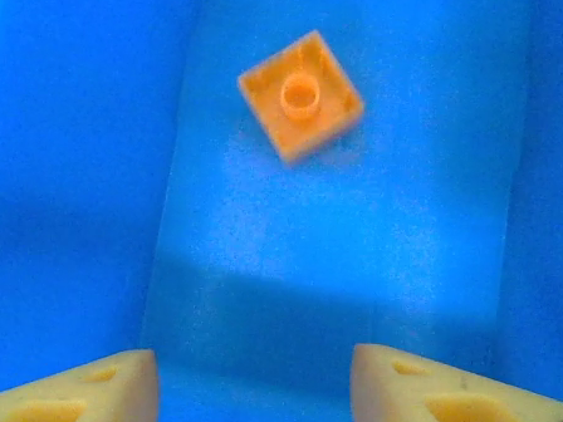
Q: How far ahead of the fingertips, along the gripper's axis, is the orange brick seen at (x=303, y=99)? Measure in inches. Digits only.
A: 3.8
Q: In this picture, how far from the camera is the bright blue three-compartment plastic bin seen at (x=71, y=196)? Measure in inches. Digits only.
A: 4.7
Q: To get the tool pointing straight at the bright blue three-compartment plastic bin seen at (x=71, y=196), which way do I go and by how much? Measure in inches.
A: 1.8 left, 0.7 up
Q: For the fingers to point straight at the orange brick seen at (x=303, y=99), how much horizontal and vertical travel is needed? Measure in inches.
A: 0.7 right, 1.0 up
